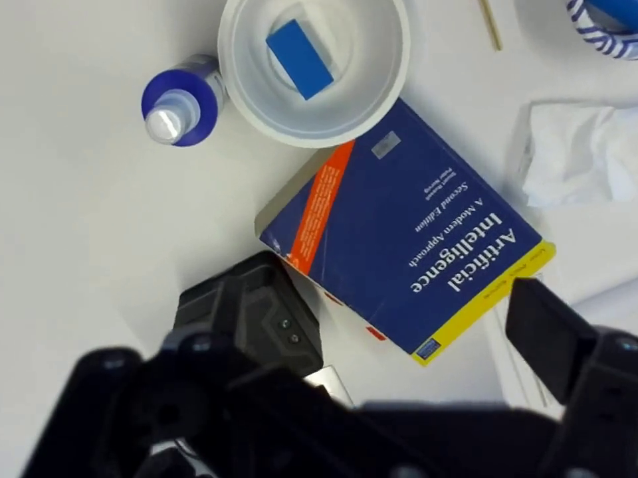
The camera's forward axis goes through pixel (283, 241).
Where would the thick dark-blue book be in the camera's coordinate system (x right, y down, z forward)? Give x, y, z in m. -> (0.122, -0.022, 0.482)
